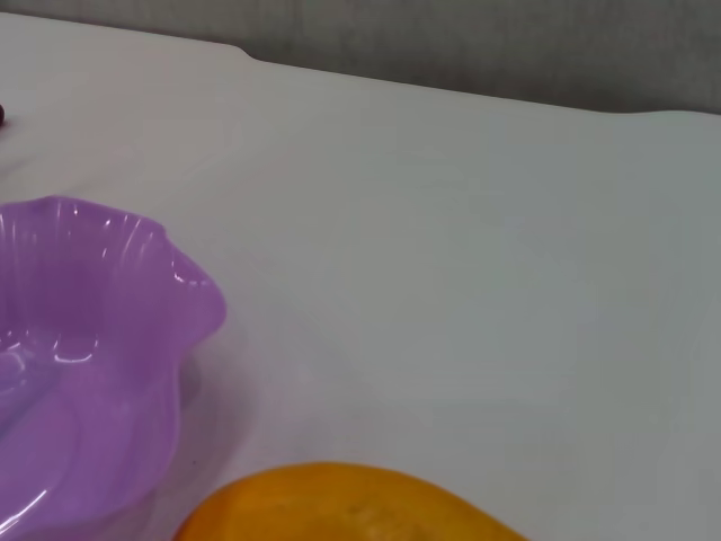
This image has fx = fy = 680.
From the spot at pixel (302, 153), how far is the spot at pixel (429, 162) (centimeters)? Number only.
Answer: 9.0
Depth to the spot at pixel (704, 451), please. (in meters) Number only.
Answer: 0.259
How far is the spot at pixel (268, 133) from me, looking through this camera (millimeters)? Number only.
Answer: 505
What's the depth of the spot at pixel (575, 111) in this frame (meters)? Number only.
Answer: 0.508
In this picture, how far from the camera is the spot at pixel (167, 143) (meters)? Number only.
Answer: 0.499
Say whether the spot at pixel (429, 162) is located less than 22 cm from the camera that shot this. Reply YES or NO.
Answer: NO
